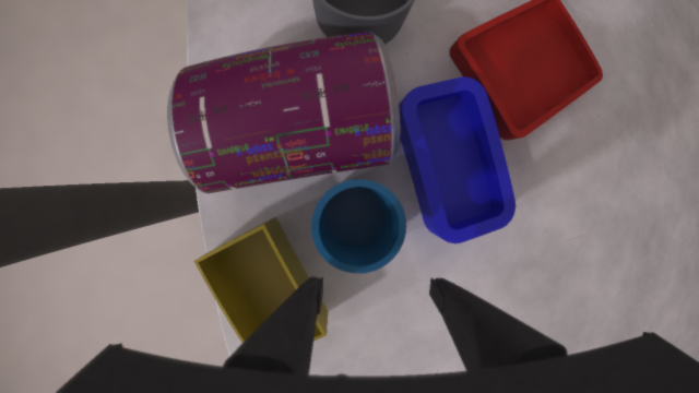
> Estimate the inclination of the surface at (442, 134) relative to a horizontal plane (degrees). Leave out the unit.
0
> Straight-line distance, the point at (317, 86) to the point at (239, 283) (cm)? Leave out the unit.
15
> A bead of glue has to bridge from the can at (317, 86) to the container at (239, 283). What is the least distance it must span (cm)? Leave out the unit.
2
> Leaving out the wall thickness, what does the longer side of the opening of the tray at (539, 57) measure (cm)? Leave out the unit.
10
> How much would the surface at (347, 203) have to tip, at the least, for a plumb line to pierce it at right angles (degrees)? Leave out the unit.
0
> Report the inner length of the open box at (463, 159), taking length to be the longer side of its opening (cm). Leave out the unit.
8
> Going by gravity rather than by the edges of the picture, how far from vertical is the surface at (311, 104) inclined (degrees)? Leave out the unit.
79
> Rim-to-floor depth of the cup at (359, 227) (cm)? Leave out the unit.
5
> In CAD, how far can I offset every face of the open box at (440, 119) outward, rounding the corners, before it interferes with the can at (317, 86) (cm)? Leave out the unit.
1
